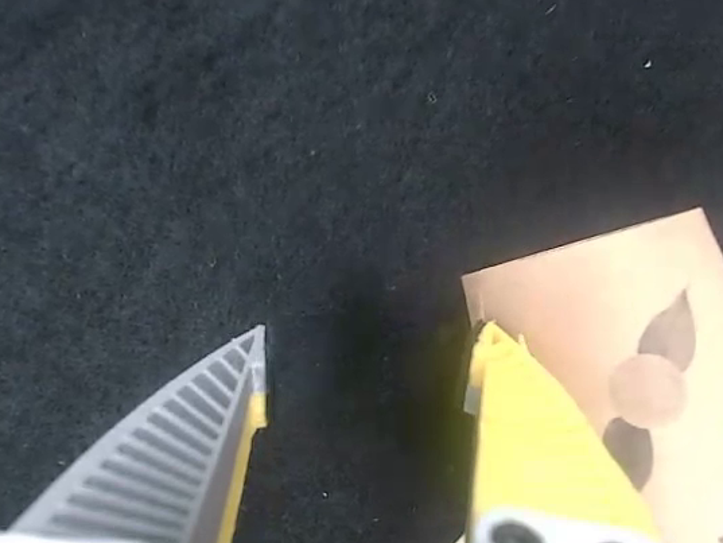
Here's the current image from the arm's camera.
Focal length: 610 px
Input: Compute the norm of the vector from the spot at (288,237) to the spot at (370,526).
A) 4.6cm B) 8.2cm
Output: B
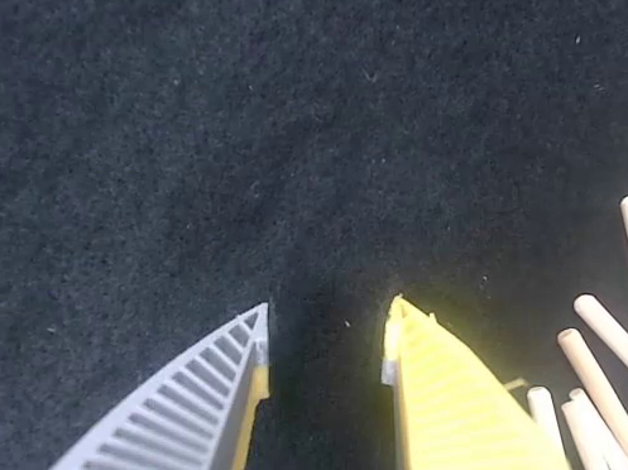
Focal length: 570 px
Input: Compute the norm of the vector from the spot at (441,271) to the spot at (373,370). Measure in cm.
Output: 3.0cm
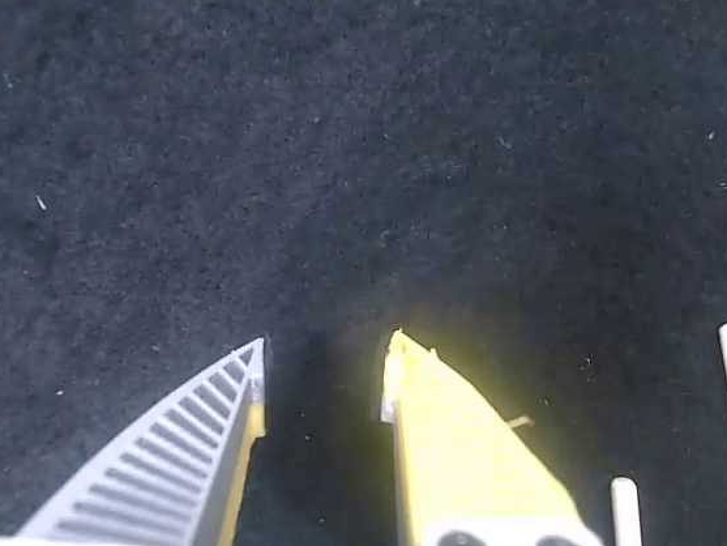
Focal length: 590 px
Input: Compute the norm of the vector from the spot at (247,365) to the spot at (383,243).
A) 3.1cm B) 4.5cm C) 2.1cm D) 1.5cm
Output: B
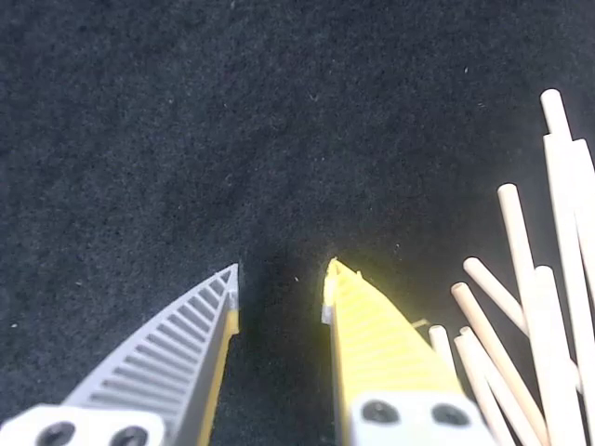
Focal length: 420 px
Input: Compute the norm of the vector from the spot at (322,390) to the spot at (390,258).
A) 2.2cm B) 4.9cm
Output: B
